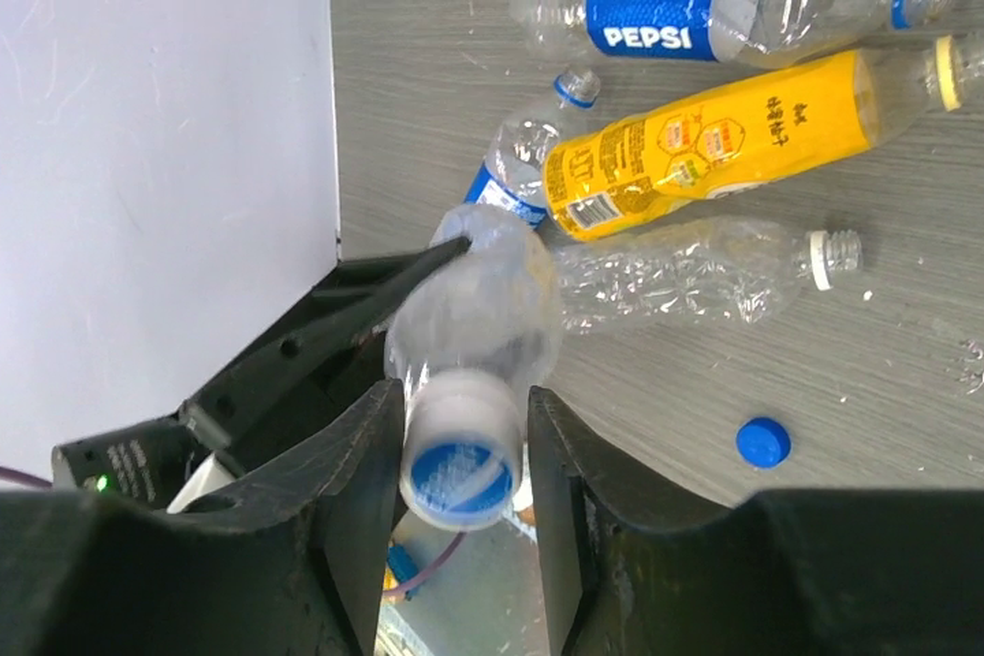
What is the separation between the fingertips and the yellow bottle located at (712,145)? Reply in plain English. Right now, the yellow bottle located at (712,145) is 21.8 cm from the gripper tips.
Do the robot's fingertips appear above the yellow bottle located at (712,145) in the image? No.
